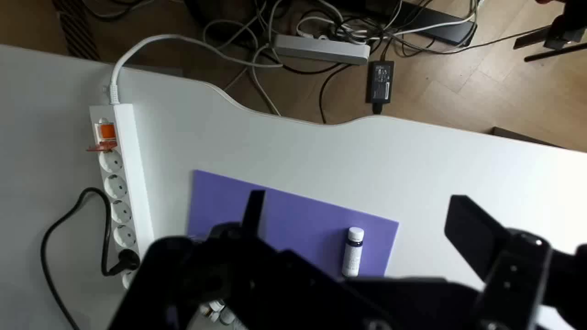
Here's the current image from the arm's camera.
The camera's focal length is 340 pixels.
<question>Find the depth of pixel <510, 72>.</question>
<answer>1.098 m</answer>
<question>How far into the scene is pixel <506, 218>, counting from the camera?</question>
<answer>0.472 m</answer>
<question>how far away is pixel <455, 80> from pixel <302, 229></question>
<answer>0.884 m</answer>
